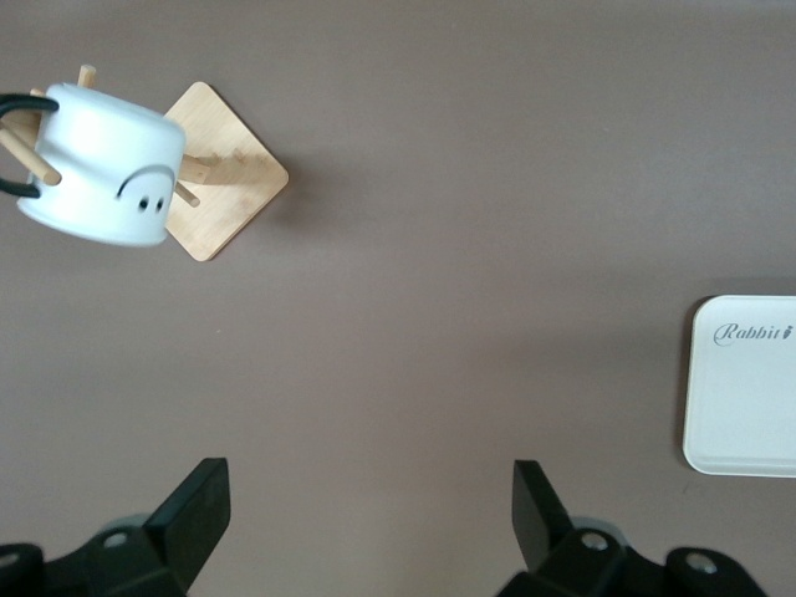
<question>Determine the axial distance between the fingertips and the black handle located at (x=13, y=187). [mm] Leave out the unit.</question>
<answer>154</answer>
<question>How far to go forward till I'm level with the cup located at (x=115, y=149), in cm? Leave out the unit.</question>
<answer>16.2</answer>
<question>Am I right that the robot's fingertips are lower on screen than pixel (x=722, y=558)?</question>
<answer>no</answer>
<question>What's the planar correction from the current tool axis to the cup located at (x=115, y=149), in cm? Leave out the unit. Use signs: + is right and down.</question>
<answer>[-17.8, -14.9]</answer>
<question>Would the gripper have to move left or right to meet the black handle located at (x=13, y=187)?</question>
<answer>left</answer>
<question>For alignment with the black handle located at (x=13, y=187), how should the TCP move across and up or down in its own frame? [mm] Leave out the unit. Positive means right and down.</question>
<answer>[-240, -124]</answer>
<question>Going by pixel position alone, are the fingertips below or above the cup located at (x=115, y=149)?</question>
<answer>below</answer>
